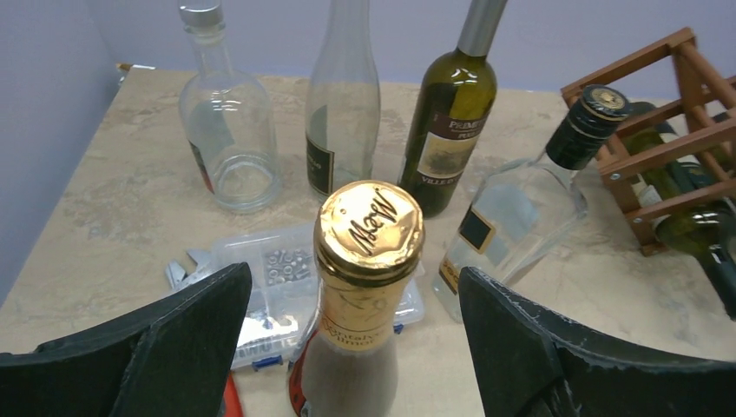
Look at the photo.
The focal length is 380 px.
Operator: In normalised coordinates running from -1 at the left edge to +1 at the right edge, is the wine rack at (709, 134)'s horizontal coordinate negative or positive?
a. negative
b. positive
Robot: b
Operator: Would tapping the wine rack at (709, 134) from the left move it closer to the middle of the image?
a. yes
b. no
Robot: b
